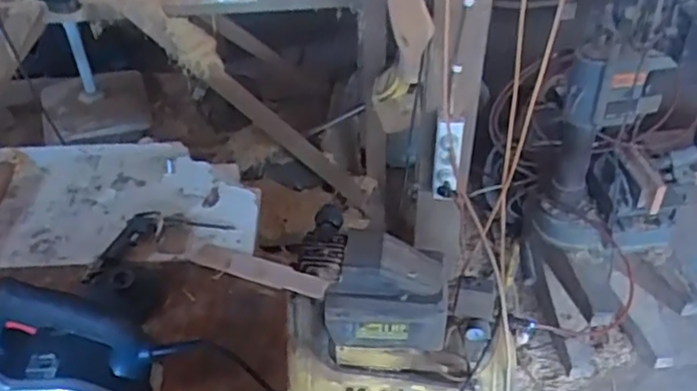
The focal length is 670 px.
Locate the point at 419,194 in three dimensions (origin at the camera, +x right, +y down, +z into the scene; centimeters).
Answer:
(17.7, -0.1, 169.7)

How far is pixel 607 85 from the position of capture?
4.457 feet

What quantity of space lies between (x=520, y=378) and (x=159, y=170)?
1071 millimetres

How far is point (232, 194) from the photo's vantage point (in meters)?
1.00

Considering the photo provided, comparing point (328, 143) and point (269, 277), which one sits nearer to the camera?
point (269, 277)

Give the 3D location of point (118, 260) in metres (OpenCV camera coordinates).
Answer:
(-0.298, 0.084, 0.860)

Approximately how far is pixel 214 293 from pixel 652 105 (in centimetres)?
108.1

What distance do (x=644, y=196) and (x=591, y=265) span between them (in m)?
0.22

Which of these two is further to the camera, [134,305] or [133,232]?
[133,232]

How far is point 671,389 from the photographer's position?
1644 mm

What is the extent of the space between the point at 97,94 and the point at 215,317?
180.9cm

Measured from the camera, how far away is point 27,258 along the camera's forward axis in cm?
90.5

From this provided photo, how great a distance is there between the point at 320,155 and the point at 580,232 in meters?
0.68

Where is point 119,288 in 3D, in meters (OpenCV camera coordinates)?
(-0.286, 0.116, 0.829)

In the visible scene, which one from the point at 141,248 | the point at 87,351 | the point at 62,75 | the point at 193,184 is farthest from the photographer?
the point at 62,75

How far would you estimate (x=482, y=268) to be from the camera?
6.378ft

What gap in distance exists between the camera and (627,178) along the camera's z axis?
1544 mm

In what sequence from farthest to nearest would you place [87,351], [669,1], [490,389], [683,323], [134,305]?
1. [683,323]
2. [490,389]
3. [669,1]
4. [134,305]
5. [87,351]

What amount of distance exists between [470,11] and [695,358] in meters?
1.03

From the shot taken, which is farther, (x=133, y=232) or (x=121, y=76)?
(x=121, y=76)

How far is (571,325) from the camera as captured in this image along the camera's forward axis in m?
1.72

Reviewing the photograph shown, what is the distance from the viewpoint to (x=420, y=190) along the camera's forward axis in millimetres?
1684

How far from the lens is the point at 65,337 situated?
0.67m
